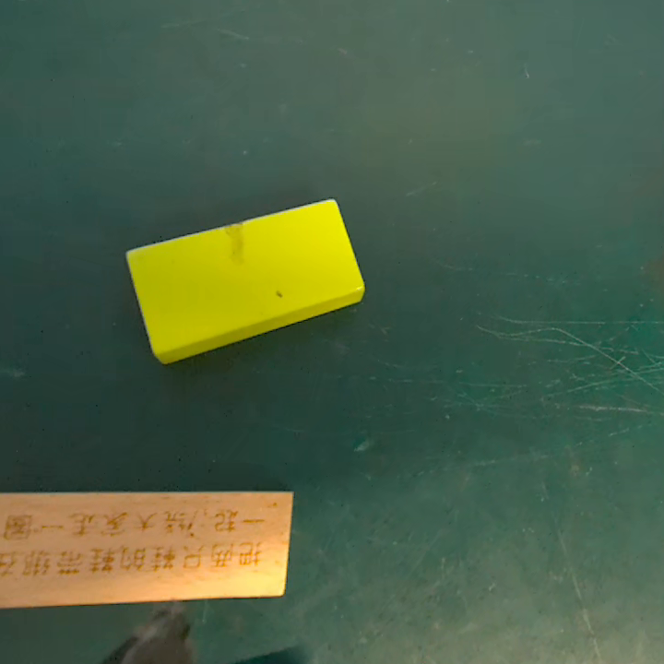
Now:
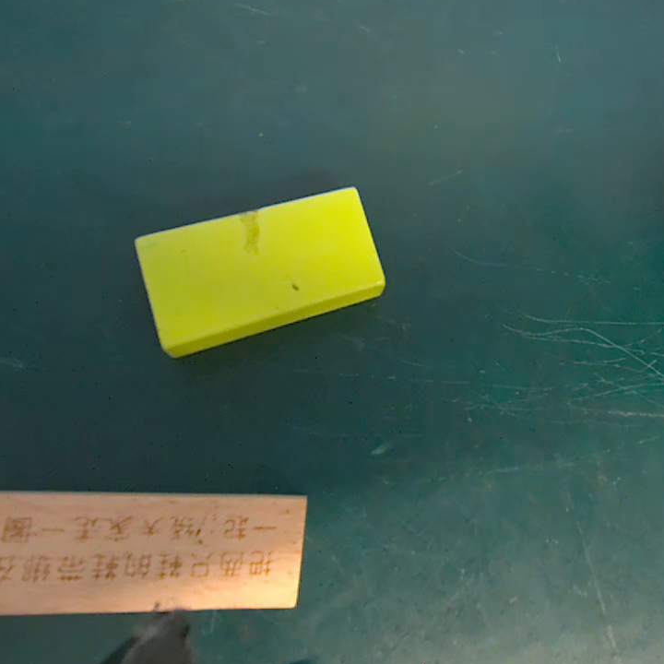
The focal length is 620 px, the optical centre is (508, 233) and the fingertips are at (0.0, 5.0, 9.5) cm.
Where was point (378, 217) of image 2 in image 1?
[357, 227]
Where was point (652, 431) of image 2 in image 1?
[622, 423]
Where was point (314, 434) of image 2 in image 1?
[298, 433]
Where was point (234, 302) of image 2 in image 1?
[221, 309]
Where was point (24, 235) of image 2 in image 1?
[20, 251]
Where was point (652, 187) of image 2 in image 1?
[618, 194]
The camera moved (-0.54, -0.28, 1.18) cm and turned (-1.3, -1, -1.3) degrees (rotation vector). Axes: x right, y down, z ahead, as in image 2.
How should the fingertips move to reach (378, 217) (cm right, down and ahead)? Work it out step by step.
In image 1: (357, 227)
Lens distortion: small
Without the rotation = (357, 227) rotated by (1.3, 1, 1.3) degrees = (369, 210)
Disparity in x = 369 − 378 = -9 px, too small to triangulate
Estimated depth ≈ 19.1 cm
Right of the camera = (x − centre x) × depth / focal length = (378 − 508) × 19.1 / 620 = -4.0 cm
Down from the camera = (y − centre y) × depth / focal length = (217 − 233) × 19.1 / 620 = -0.5 cm
From the fingertips = (right, down, depth) − fingertips = (-4.0, -0.5, 19.1) − (0.0, 5.0, 9.5) = (-4.0, -5.5, 9.6) cm
If I closed now, would that point be between the fingertips? no
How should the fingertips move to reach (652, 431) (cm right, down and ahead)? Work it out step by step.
In image 1: (622, 423)
Lens distortion: small
Without the rotation = (622, 423) rotated by (1.3, 1, 1.3) degrees = (628, 411)
Disparity in x = 628 − 652 = -24 px
Pixels from centre = 628 − 508 = 120 px
Depth = (focal length × move right − pixels from centre × move ahead) / disparity = (620 × (-0.54) − 120 × 1.18) / (-24) = (-334.8 − 141.6) / (-24) = -476.4 / (-24) = 19.8 cm
Right of the camera ≈ 4.6 cm
Down from the camera ≈ 5.9 cm
From the fingertips = (right, down, depth) − fingertips = (4.6, 5.9, 19.8) − (0.0, 5.0, 9.5) = (4.6, 0.9, 10.3) cm
If I closed now, would that point be between the fingertips? no
